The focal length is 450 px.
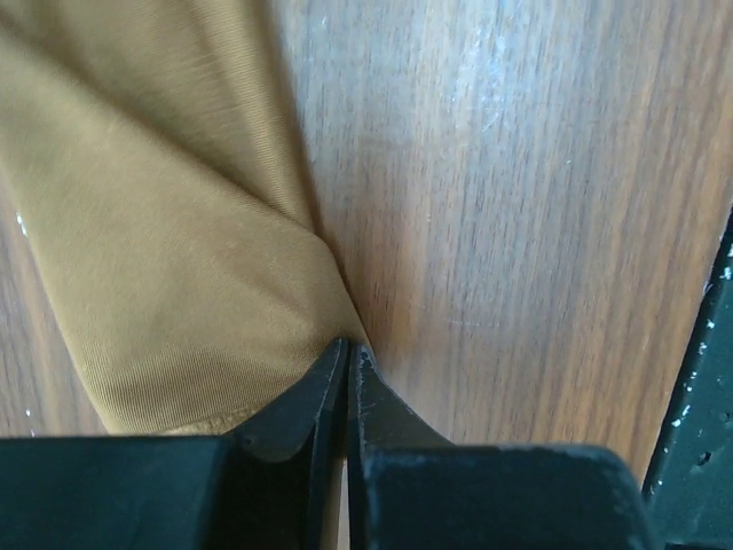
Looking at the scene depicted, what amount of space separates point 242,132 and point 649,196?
0.127m

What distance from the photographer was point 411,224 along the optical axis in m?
0.143

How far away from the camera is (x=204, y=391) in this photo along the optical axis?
0.157 meters

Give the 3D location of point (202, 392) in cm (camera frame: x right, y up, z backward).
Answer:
(-6.1, -4.0, -15.7)

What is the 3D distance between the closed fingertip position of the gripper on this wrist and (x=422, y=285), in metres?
0.033

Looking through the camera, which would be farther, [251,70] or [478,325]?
[478,325]

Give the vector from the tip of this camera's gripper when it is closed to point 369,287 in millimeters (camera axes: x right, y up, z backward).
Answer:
(7, 22, -2)

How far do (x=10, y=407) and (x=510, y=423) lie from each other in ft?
0.623

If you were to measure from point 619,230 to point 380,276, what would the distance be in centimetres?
7.8

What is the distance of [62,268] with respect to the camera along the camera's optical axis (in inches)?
5.74

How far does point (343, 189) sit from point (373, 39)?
1.73 inches

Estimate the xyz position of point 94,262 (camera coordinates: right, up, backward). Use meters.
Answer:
(-0.092, 0.005, -0.145)

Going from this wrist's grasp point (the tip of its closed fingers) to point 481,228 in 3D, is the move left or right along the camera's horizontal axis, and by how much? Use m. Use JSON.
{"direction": "right", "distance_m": 0.043}

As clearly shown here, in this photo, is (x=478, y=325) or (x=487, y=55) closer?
(x=487, y=55)

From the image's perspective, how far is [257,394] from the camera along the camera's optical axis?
15.8cm

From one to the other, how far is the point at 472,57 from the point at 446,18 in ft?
0.042

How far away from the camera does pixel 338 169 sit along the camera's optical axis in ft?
0.455

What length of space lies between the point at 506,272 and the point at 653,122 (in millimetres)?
61

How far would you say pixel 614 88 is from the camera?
129 mm

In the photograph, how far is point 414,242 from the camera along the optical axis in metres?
0.145

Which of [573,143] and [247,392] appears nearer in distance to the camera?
[573,143]

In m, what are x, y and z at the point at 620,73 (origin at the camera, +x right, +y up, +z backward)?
(0.071, 0.059, -0.128)

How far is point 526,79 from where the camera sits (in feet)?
0.424

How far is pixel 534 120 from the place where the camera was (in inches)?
5.22

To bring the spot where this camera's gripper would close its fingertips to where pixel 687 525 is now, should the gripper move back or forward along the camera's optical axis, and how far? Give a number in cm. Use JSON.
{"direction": "forward", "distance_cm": 2.5}
